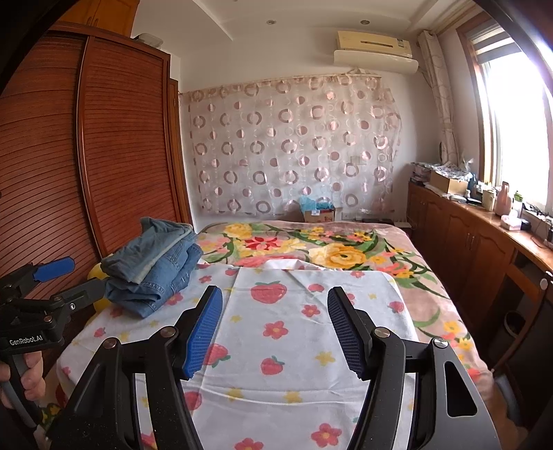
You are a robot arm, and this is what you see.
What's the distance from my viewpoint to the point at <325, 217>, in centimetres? Somewhere near 215.0 centimetres.
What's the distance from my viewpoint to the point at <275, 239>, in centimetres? Somewhere near 147.2 centimetres.
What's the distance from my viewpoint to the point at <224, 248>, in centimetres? Somewhere near 137.3 centimetres.
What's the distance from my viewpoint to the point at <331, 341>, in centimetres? Somewhere near 34.9 centimetres.
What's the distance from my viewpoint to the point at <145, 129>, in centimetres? Somewhere near 113.9 centimetres.
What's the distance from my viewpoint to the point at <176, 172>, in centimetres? Somewhere near 154.2 centimetres.
